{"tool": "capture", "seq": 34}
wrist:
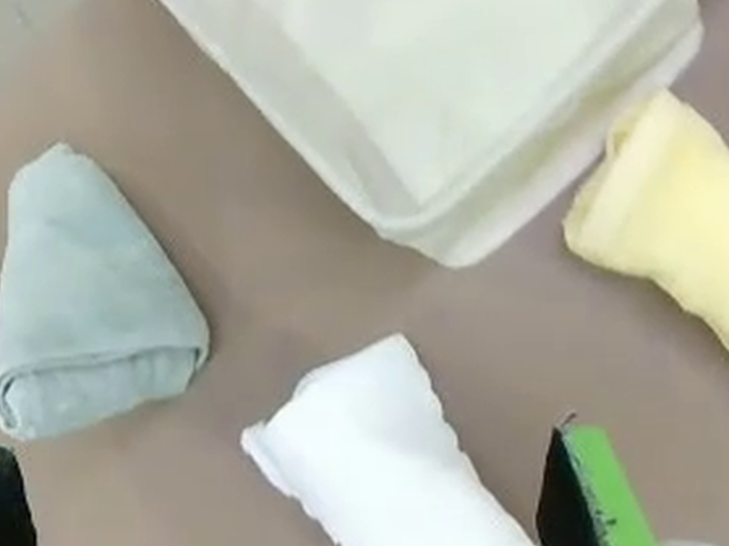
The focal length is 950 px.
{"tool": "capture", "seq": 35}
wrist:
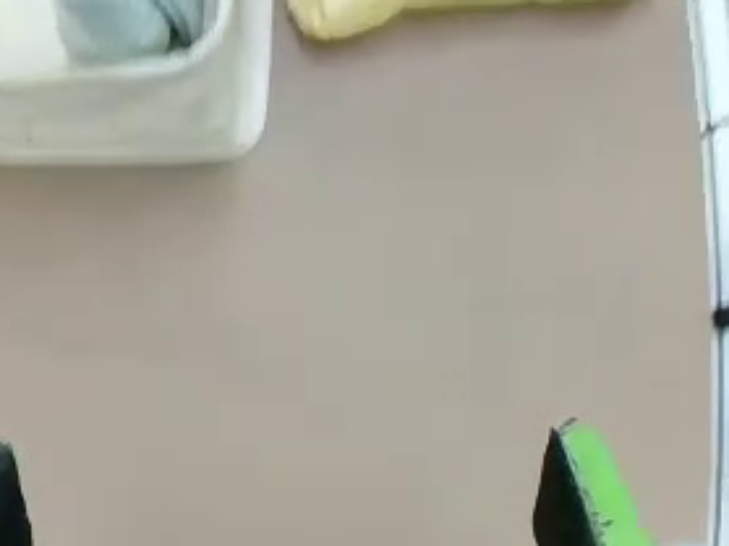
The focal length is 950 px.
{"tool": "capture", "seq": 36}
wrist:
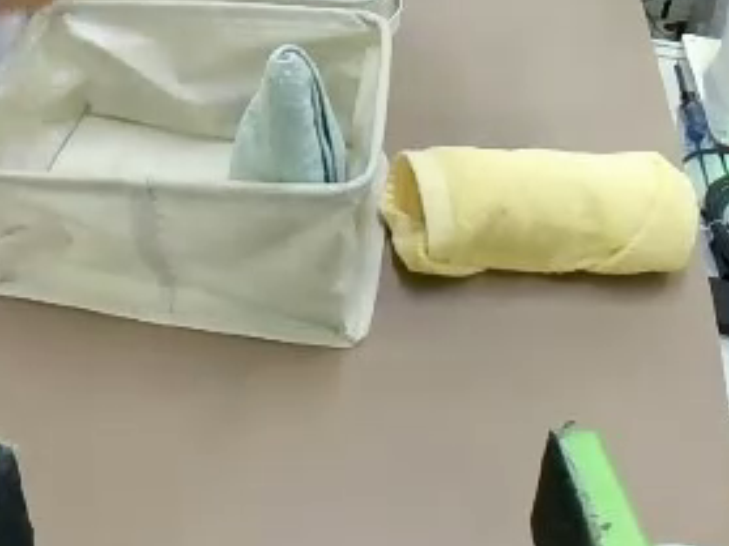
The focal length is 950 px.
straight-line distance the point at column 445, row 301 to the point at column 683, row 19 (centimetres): 227.2
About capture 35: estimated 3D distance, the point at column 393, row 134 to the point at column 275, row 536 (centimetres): 23.3
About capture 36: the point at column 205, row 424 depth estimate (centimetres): 58.7
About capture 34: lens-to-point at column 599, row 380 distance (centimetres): 54.3
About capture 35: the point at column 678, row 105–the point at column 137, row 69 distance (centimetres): 32.8
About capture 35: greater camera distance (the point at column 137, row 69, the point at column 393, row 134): point at column 393, row 134
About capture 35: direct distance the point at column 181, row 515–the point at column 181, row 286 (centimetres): 12.7
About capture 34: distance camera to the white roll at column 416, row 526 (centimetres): 49.1
